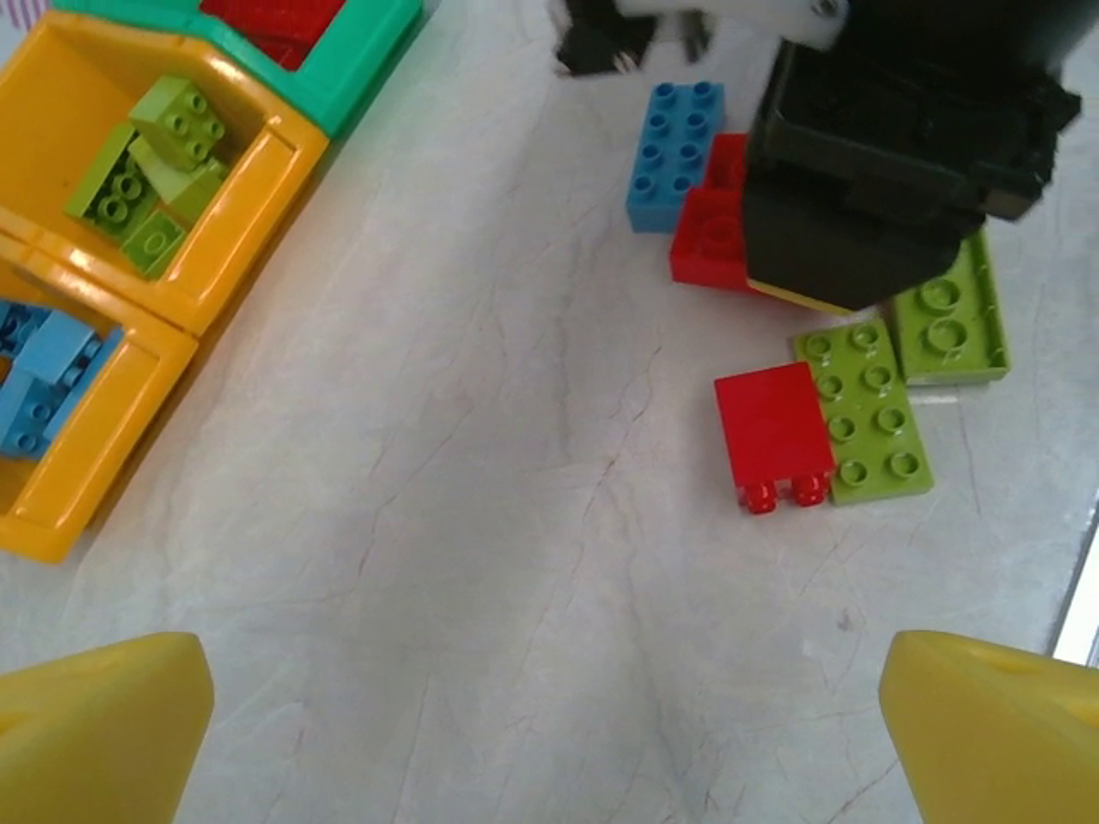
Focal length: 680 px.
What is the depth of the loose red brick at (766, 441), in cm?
20.9
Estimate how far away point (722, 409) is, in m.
0.227
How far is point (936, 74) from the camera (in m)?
0.144
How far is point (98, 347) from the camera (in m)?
0.325
